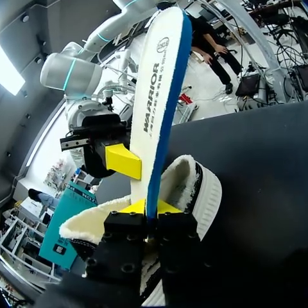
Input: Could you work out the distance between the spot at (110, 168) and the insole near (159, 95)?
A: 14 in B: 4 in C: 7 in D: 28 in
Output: B
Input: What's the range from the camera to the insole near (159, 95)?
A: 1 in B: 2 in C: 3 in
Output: C
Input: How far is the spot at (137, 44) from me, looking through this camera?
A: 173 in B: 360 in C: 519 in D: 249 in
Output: A
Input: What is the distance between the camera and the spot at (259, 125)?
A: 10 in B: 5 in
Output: B
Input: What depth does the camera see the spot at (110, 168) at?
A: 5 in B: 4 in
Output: A
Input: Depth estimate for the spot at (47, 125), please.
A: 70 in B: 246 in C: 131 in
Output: C
